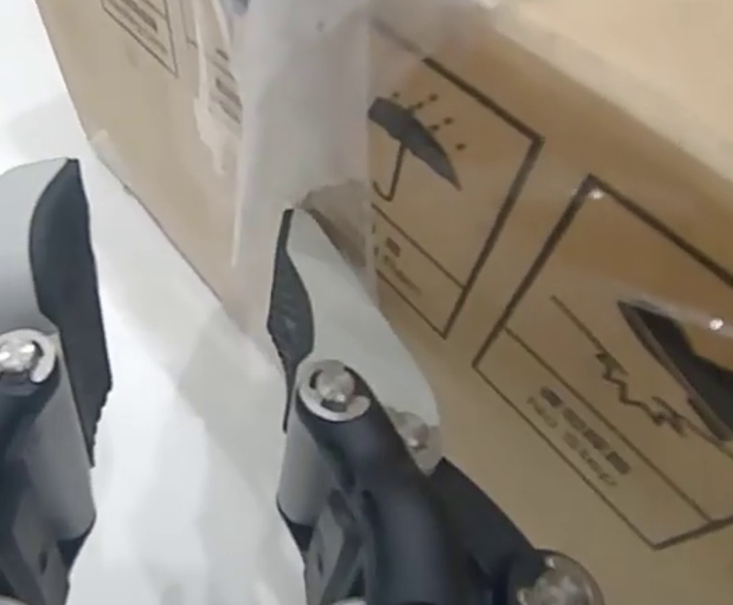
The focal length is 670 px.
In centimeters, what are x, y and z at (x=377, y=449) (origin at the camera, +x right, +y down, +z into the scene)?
(0.1, 1.8, 8.5)

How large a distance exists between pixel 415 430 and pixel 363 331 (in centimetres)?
1.7

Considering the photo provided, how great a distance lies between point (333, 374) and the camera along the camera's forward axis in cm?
9.3

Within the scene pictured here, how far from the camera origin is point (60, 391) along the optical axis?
0.266ft

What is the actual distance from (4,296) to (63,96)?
0.700 ft

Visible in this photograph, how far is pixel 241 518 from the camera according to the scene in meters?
0.199

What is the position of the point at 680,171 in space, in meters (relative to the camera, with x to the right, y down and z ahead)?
(0.030, -0.013, 0.074)

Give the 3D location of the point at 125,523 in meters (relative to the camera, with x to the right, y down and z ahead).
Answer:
(-0.069, 0.066, 0.193)

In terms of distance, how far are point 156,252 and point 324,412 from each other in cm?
16.5

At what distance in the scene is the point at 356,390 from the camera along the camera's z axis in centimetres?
9.2

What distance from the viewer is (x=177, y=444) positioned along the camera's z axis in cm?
20.5

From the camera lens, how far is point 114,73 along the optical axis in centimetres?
17.7

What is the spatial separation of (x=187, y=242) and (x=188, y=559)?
0.098 metres

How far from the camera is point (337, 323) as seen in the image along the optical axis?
0.333 feet

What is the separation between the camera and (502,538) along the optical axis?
0.285 ft

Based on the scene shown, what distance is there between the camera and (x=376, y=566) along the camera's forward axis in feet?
0.244
